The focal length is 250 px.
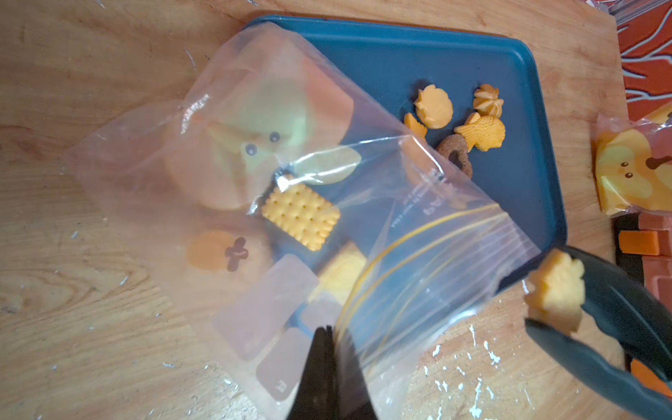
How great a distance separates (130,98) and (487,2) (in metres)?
0.412

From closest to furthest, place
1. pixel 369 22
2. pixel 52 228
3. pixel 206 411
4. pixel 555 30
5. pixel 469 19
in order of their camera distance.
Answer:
1. pixel 52 228
2. pixel 206 411
3. pixel 369 22
4. pixel 469 19
5. pixel 555 30

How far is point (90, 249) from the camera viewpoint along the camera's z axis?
0.491ft

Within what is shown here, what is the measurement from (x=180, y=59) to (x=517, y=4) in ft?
1.454

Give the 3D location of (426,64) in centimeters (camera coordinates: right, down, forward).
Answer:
(9.6, -14.5, 26.0)

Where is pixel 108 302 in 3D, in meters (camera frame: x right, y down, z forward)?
(-0.137, 0.052, 0.152)

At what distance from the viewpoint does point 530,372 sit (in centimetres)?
31.0

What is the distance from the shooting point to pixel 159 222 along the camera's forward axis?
6.36 inches

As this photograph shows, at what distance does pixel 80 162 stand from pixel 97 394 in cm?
12.8

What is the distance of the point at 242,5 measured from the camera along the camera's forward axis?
7.46 inches

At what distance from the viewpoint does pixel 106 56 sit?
0.155 meters

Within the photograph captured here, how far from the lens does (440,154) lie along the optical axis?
0.245 meters

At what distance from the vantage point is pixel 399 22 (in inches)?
9.97

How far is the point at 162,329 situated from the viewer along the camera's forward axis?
163mm

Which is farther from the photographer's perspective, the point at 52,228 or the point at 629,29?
the point at 629,29

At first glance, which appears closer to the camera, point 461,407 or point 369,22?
point 369,22

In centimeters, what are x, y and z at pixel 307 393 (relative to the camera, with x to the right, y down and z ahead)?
(-0.8, 4.5, 6.7)

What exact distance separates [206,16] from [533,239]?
0.412 metres

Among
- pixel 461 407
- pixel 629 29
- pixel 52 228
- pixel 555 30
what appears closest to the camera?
pixel 52 228

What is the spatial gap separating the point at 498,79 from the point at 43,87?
0.422 meters

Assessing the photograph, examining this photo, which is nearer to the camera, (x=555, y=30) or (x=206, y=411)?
(x=206, y=411)

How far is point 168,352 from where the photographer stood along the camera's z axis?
0.164 m
